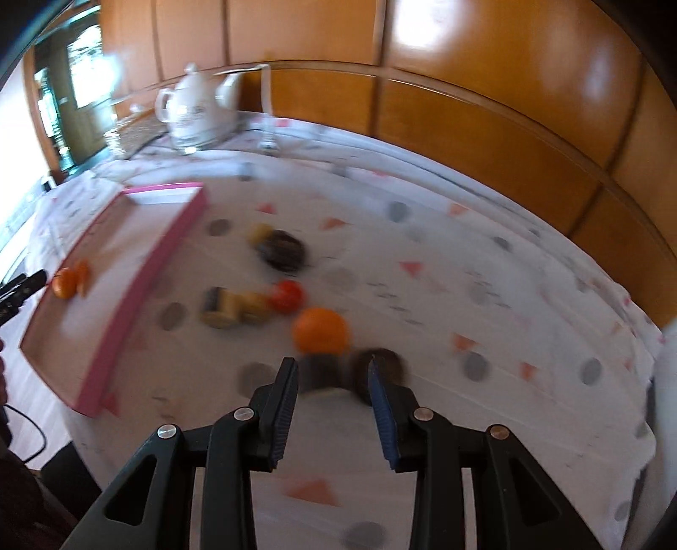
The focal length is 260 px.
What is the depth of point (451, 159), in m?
0.346
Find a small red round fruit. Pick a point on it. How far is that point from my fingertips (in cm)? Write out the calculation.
Where the fingertips would meet: pixel (335, 367), depth ≈ 12.9 cm
Small red round fruit: pixel (288, 295), depth ≈ 21.1 cm
Forward = object depth − fingertip depth = 21.1 − 12.9 = 8.2 cm
Right of the fingertips ≈ -3.8 cm
Down from the fingertips ≈ -3.7 cm
Total distance = √(forward² + right² + down²) = √(8.2² + (-3.8)² + (-3.7)²) = 9.8 cm
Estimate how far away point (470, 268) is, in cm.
26.9
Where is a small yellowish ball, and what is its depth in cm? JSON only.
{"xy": [260, 233], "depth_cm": 25.1}
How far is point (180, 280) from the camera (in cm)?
23.3
